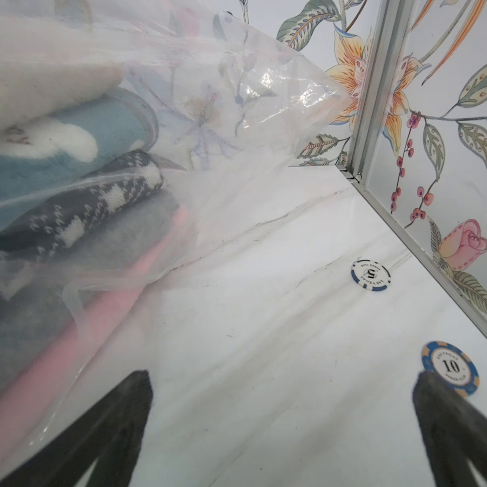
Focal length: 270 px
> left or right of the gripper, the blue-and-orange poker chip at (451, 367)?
Right.
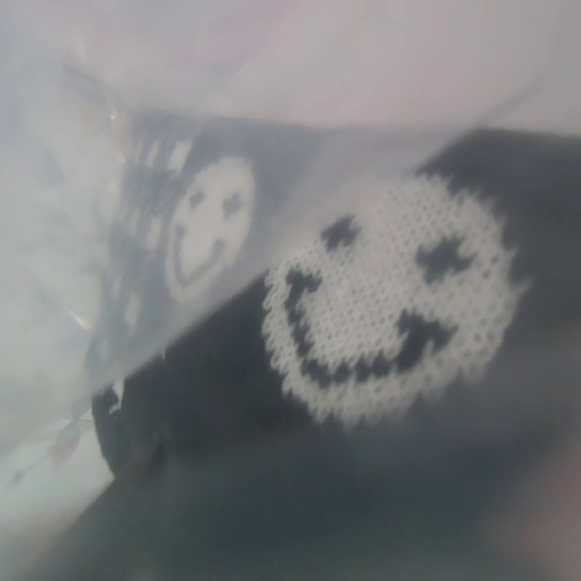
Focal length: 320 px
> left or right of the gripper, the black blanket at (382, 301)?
Right.
